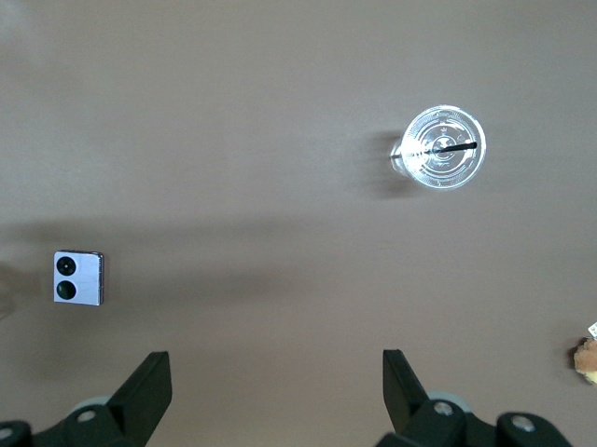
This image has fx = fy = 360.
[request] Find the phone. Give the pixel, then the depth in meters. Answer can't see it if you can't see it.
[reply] (78, 278), 0.572 metres
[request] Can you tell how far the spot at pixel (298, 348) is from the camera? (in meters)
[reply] 0.590
